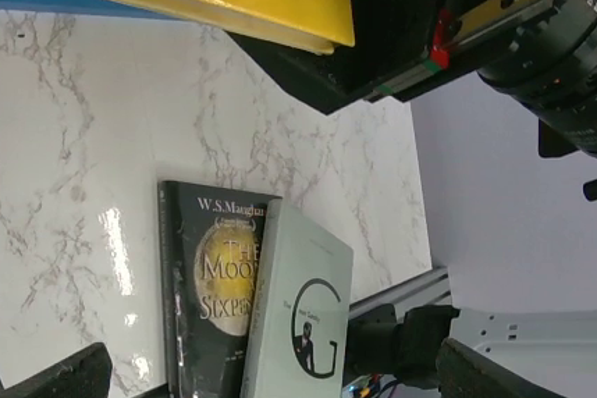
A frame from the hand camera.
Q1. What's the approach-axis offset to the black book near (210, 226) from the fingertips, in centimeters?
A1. 26.9 centimeters

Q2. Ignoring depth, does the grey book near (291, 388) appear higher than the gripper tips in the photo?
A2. Nope

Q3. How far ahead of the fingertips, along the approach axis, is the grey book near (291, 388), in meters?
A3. 0.175 meters

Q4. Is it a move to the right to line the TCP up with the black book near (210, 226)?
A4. Nope

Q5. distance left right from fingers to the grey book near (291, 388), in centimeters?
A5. 1.7 centimeters right

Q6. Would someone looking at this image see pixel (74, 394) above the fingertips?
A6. Nope

